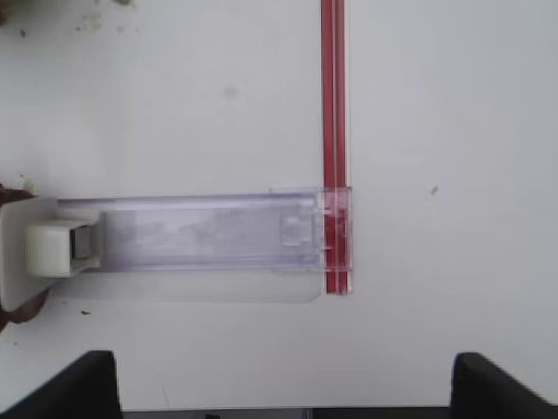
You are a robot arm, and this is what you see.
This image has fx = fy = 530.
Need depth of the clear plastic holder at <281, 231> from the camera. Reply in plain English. The depth of the clear plastic holder at <281, 231> is 243 millimeters.
